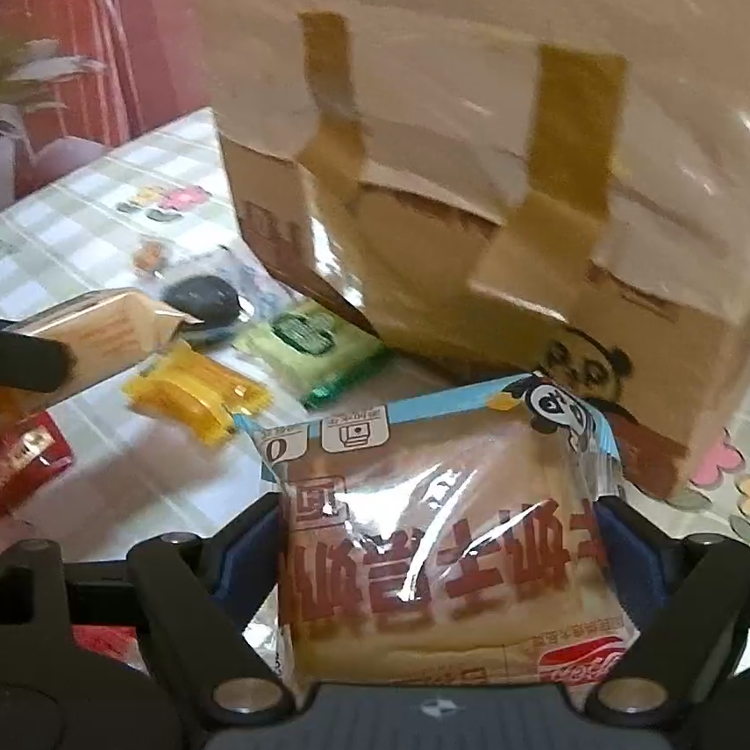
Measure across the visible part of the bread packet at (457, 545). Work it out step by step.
Real span ≈ 6.2 cm
Edge pixels: (281, 574), (597, 523)
Span in pixels = √((597 - 281)² + (574 - 523)²) = 320 px
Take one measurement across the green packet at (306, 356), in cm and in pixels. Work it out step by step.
Real span ≈ 4.2 cm
Edge pixels: (283, 383), (339, 318)
Span in pixels = √((339 - 283)² + (383 - 318)²) = 86 px
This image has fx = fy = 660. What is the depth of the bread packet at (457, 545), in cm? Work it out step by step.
Distance from the camera = focal length × real span / span in pixels = 660 × 6.2 / 320 = 12.8 cm
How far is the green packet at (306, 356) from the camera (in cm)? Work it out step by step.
Distance from the camera = focal length × real span / span in pixels = 660 × 4.2 / 86 = 32.2 cm
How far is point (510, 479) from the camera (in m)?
0.129
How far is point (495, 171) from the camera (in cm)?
20.7
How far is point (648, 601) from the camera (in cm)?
9.9
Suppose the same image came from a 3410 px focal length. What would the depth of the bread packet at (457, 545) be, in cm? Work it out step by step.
Distance from the camera = focal length × real span / span in pixels = 3410 × 6.2 / 320 = 66.1 cm
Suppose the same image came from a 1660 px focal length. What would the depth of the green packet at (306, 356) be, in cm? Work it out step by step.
Distance from the camera = focal length × real span / span in pixels = 1660 × 4.2 / 86 = 81.1 cm
